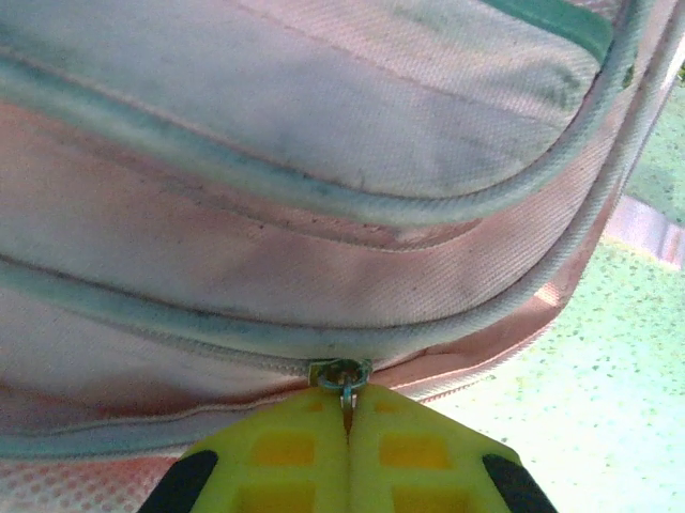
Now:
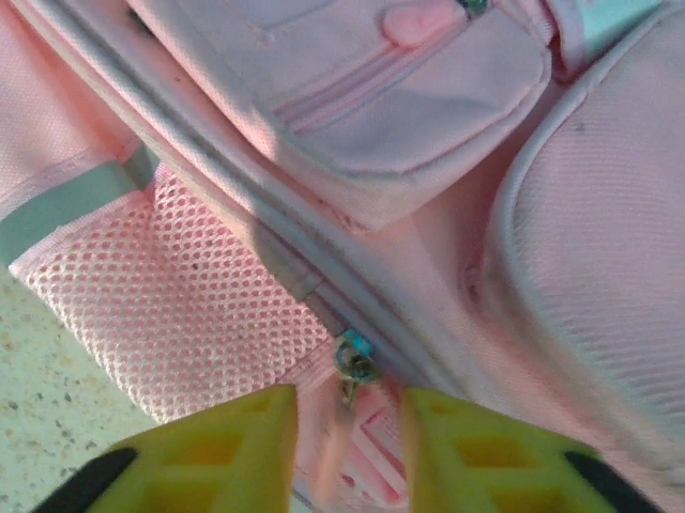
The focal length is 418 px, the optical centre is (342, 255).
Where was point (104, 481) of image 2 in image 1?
on the gripper
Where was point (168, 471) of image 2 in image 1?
on the gripper
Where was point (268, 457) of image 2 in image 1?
on the gripper
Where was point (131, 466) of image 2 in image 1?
on the gripper
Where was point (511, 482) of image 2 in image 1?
on the gripper
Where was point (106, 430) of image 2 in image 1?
out of view
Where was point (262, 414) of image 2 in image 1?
on the gripper
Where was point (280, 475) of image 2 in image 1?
on the gripper
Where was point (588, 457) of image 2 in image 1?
on the gripper
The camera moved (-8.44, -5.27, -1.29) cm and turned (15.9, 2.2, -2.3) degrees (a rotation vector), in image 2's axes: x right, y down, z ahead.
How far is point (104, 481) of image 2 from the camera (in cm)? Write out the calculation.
In image 1: it moves with the camera, so can't triangulate
Depth ≈ 5.6 cm
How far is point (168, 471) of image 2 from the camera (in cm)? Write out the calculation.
In image 1: it moves with the camera, so can't triangulate
Depth ≈ 5.8 cm
